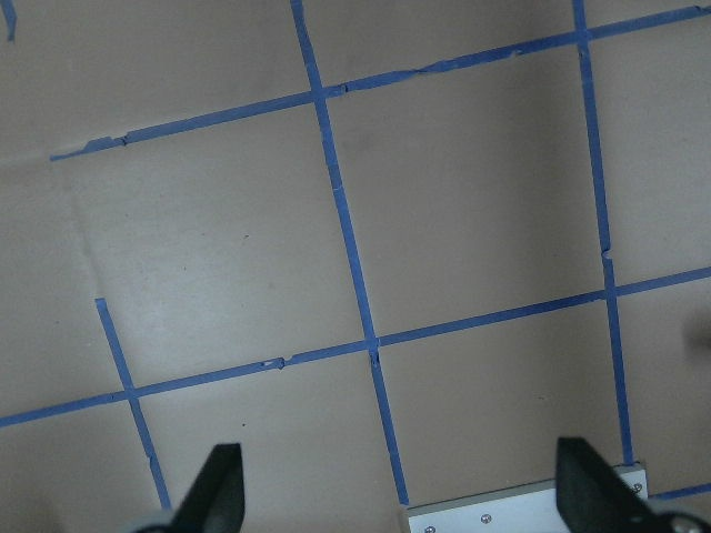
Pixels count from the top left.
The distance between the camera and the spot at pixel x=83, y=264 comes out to 490 millimeters.
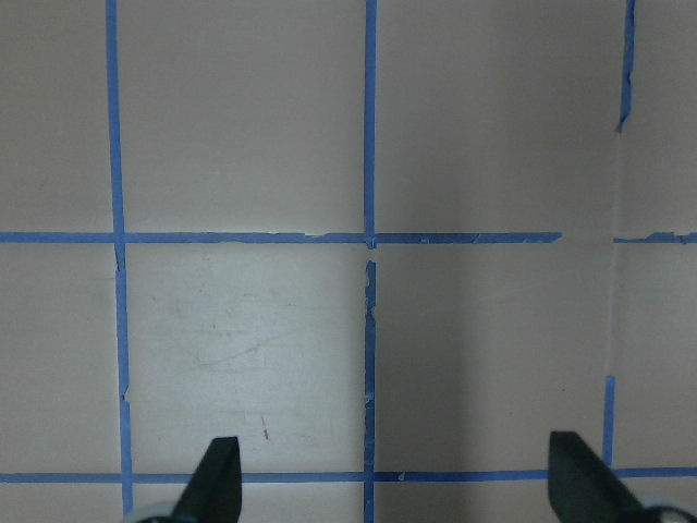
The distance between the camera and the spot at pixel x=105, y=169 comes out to 480 millimeters.
